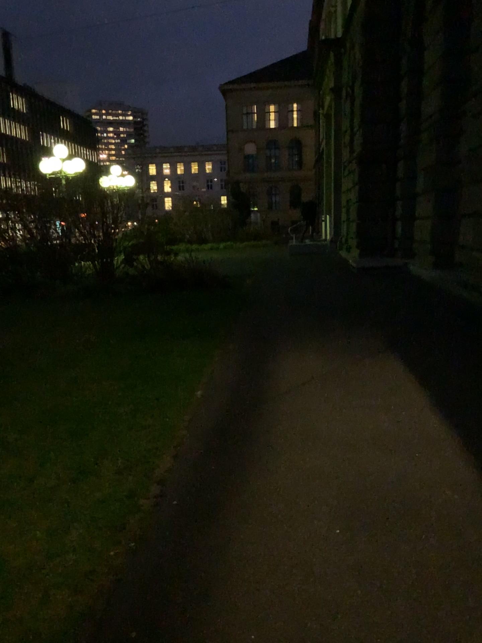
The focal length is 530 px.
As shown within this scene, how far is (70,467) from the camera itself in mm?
3193

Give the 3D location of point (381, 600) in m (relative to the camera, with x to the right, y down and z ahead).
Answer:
(0.54, 1.10, 2.04)

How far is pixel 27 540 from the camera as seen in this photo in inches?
97.2

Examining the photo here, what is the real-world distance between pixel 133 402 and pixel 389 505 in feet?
7.47

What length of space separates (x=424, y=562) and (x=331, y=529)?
429 millimetres

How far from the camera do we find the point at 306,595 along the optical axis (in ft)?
6.85

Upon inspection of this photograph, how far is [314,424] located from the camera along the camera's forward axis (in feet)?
12.2

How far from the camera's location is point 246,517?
263cm

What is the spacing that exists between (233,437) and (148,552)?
127cm

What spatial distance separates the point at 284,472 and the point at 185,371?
2.10m

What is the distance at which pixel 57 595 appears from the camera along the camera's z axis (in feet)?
6.95

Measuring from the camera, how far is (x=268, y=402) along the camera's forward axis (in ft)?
13.7

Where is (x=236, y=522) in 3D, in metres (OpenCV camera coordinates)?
(-0.02, 1.01, 2.59)

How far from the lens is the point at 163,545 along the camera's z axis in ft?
8.03

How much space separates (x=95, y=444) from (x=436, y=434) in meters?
2.24

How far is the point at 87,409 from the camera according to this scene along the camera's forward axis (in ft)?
13.5

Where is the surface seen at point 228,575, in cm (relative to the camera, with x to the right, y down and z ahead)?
(-5, 109, 222)
